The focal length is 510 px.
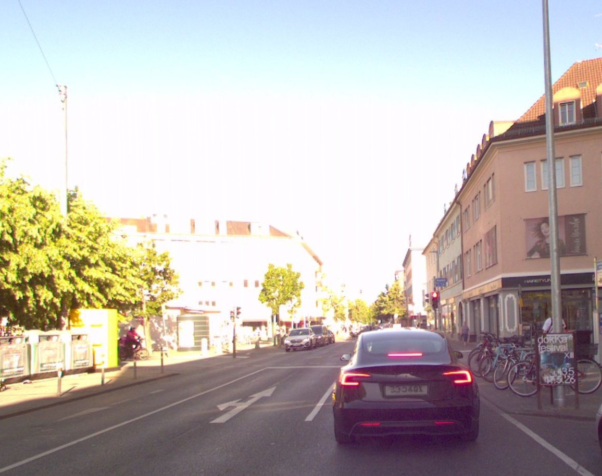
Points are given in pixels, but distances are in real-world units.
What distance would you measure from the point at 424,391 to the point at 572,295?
22710mm

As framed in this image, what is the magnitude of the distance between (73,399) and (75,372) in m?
6.02

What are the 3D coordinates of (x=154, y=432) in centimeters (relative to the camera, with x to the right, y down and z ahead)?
(-216, 290, 767)

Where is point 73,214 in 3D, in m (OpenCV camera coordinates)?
(-8.68, -0.72, 21.89)

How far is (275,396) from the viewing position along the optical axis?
35.6 ft

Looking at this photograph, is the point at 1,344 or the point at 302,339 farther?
the point at 302,339

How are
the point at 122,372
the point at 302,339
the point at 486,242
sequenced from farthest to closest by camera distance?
the point at 302,339 > the point at 486,242 > the point at 122,372

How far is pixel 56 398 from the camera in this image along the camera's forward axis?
13332 millimetres

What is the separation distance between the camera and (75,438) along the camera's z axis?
7.72 metres

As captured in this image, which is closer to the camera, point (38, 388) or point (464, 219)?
point (38, 388)

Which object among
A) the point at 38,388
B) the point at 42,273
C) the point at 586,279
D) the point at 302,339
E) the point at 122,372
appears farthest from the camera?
the point at 302,339

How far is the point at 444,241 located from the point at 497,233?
23.1 m

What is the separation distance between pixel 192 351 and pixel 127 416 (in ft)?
94.6

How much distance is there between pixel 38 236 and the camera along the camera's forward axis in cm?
1813

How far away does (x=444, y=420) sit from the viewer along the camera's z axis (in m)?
5.35

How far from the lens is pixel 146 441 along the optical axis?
700cm

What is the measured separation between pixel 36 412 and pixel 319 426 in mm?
7287

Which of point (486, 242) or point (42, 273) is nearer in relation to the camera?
point (42, 273)

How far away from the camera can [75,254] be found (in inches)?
780

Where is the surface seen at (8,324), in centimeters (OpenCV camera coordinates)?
(-1015, 316, 1952)

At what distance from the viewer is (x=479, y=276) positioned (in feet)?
106

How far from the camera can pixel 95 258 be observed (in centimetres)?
2203

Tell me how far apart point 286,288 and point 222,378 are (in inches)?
1143
